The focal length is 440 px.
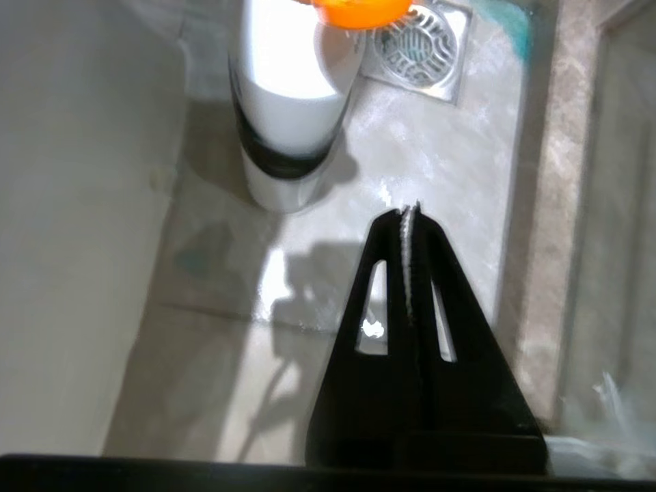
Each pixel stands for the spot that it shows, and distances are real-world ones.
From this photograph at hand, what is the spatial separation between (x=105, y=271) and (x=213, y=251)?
3.40 inches

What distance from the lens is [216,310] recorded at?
374mm

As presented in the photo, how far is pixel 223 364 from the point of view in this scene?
0.37 meters

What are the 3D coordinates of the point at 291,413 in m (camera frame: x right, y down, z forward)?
(-0.031, 0.140, 0.369)

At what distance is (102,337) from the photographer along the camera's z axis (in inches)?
14.25

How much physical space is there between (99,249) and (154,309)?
66mm

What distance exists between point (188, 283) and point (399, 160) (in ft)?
0.71

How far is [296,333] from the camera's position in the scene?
37.8 centimetres

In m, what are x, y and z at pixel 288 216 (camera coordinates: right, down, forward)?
(-0.035, -0.026, 0.393)

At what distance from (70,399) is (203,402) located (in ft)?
0.33

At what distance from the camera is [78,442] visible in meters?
0.35

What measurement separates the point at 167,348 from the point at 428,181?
0.27m

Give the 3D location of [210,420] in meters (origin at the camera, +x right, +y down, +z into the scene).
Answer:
(-0.095, 0.141, 0.361)

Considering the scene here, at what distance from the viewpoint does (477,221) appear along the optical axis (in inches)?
15.73

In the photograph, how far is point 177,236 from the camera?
0.38 m

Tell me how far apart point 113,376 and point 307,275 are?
17.5cm

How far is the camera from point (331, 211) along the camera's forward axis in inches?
15.61

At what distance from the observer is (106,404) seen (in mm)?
356
